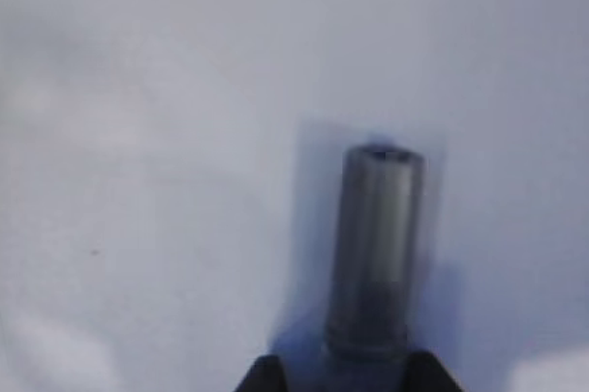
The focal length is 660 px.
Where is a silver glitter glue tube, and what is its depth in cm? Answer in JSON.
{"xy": [383, 182], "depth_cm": 9.9}
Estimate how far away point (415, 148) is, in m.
0.10
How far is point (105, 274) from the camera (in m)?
0.12
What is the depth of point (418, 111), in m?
0.10
